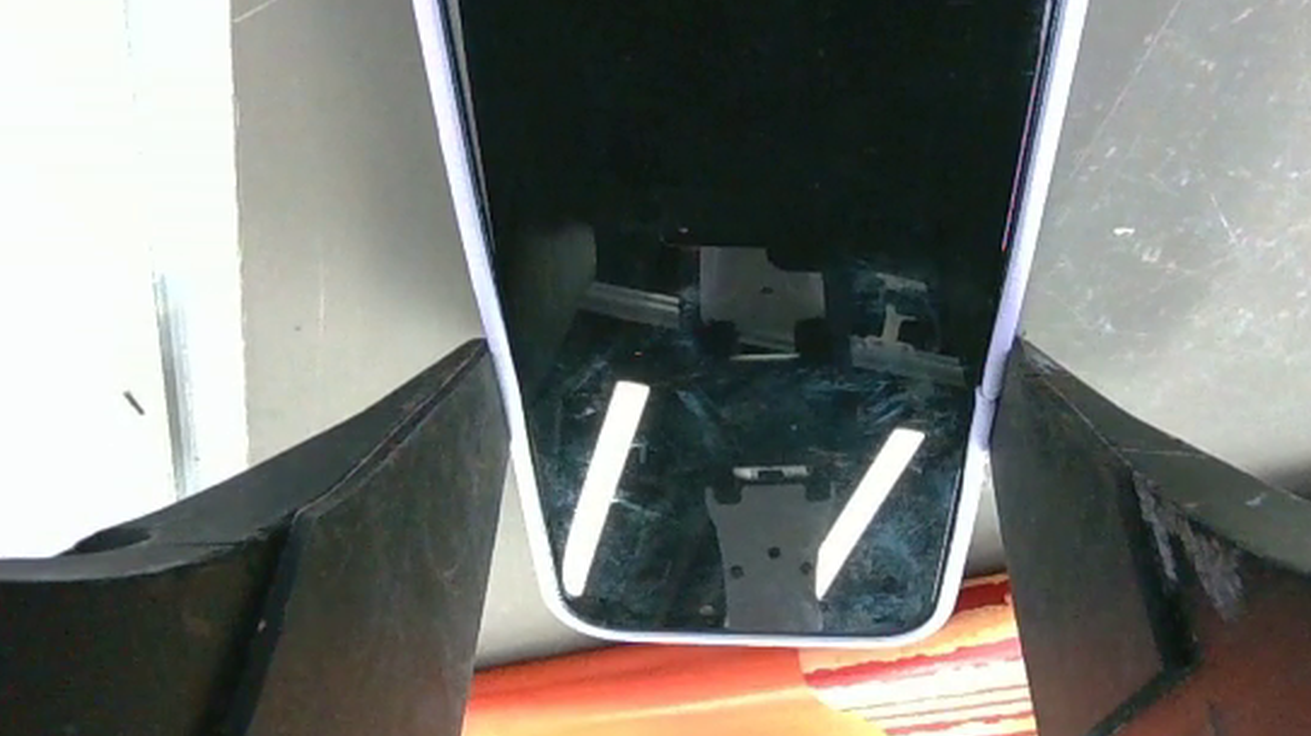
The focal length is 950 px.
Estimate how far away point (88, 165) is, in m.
0.205
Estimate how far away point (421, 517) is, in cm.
10.4
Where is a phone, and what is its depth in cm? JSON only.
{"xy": [749, 6], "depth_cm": 10.9}
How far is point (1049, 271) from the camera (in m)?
0.138
